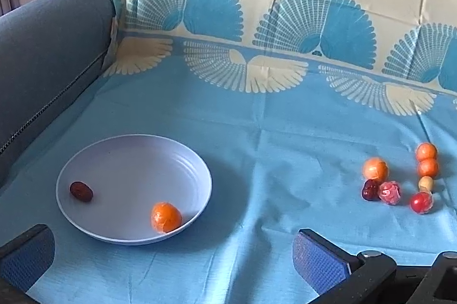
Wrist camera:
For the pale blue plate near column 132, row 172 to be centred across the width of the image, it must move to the right.
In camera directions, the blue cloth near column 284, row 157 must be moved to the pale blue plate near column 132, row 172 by 22.0cm left, 1.9cm down and 3.0cm back.
